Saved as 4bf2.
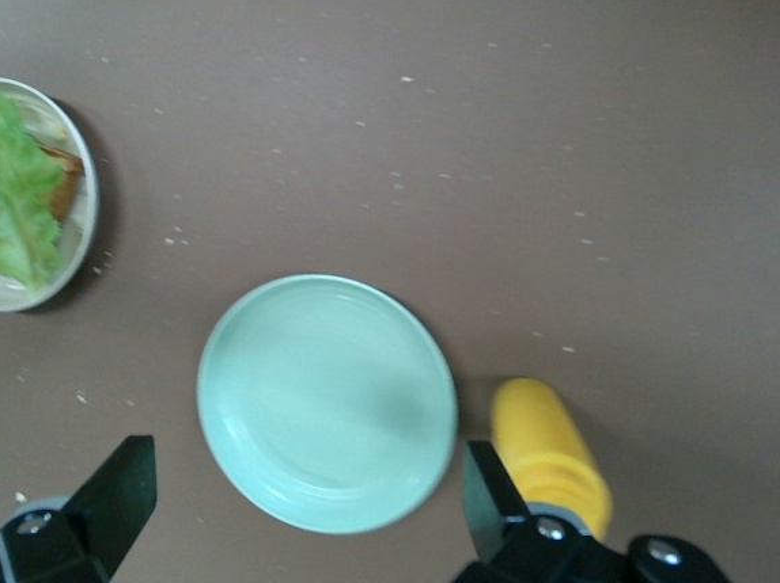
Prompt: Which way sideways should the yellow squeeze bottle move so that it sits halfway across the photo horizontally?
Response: left

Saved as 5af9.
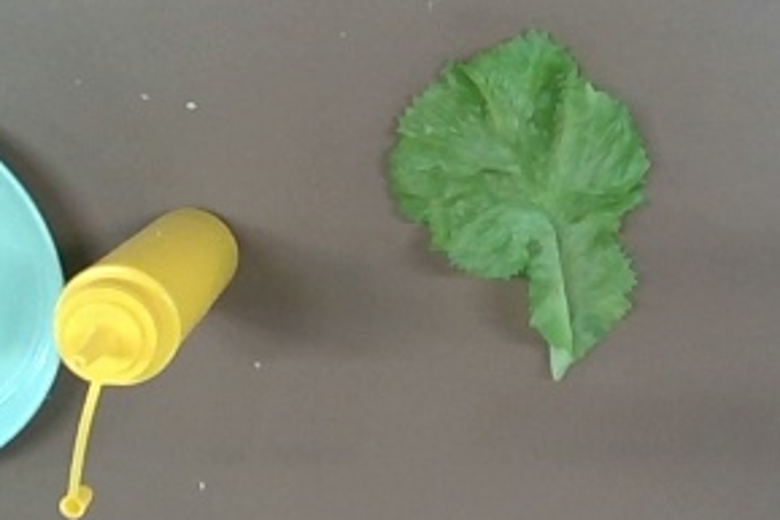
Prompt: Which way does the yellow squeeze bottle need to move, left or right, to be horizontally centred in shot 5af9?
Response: right

